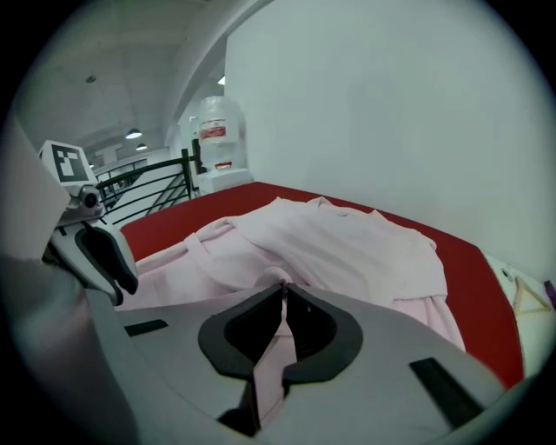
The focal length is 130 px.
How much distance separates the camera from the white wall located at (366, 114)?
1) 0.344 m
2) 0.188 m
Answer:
1
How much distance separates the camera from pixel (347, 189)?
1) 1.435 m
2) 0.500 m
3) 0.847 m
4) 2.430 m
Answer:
2
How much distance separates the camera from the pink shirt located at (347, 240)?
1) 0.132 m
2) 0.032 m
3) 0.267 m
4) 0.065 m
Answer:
3
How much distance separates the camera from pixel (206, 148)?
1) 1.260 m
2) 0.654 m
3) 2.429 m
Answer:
2
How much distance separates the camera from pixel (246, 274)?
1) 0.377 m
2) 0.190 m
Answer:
2
